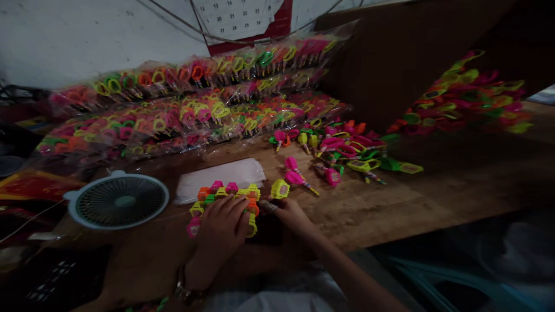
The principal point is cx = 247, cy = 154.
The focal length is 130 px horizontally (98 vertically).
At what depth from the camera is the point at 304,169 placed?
0.438 meters

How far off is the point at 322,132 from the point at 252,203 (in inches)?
16.94

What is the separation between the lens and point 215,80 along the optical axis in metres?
0.530

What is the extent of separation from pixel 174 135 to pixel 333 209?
1.940 feet

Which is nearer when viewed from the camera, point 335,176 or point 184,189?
point 335,176

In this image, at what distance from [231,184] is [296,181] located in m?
0.200

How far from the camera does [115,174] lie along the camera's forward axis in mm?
329

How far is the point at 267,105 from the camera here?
0.602 metres

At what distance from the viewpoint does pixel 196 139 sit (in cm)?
52.6

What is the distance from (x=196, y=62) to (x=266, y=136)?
42.8 centimetres

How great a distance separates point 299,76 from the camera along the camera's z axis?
1.852 ft

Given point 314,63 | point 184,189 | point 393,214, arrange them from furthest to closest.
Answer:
1. point 314,63
2. point 184,189
3. point 393,214

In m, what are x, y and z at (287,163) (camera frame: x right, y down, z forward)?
(0.128, 0.040, 0.437)

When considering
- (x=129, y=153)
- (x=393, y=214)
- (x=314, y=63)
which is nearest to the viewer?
(x=393, y=214)

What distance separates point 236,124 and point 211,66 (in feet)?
0.912

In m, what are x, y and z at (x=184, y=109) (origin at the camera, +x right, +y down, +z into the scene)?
(-0.199, -0.188, 0.426)

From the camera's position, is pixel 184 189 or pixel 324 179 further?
pixel 184 189

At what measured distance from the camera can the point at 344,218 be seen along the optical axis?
321mm

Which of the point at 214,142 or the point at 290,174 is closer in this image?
the point at 290,174

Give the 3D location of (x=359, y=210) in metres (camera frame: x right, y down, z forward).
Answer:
(0.271, 0.185, 0.327)

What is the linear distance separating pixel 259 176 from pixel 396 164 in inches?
14.87

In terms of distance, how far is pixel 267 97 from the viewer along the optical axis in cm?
63.9

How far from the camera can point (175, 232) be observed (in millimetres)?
349
